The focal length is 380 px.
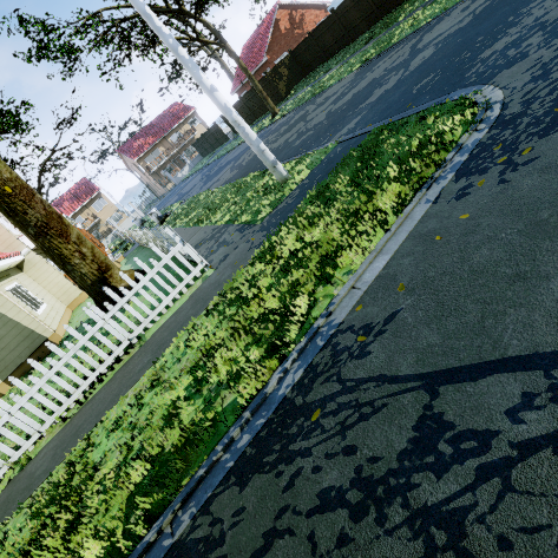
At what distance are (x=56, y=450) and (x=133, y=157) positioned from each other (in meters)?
59.5

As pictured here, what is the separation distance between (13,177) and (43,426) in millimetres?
6496

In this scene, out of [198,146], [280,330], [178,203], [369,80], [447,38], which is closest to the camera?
[280,330]

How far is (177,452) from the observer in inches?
151

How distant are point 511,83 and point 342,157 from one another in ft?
10.3

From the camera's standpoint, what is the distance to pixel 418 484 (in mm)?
2067

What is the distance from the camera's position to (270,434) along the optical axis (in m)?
3.14

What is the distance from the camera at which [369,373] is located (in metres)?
2.83

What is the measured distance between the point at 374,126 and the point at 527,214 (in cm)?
517

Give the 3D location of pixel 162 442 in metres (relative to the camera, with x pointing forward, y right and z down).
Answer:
(4.09, -1.19, 1.65)

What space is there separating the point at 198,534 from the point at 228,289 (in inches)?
140

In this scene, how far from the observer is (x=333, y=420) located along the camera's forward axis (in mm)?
2772

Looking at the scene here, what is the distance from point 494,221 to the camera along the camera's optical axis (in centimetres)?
301

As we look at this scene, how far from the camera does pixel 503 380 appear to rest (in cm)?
211

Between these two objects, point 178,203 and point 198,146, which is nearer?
point 178,203

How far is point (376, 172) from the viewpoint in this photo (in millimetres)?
5257

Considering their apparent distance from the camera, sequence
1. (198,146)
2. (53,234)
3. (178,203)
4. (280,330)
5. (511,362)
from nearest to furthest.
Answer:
(511,362)
(280,330)
(53,234)
(178,203)
(198,146)

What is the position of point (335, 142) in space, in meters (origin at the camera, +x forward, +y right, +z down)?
(8.21, 1.28, -3.11)

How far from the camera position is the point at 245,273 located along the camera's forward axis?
19.2 ft

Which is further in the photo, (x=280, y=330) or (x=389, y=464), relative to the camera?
(x=280, y=330)

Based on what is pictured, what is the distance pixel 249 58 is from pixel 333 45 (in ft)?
62.7

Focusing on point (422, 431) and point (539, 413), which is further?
point (422, 431)

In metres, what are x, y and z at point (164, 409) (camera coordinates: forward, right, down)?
(4.62, -1.33, 1.50)
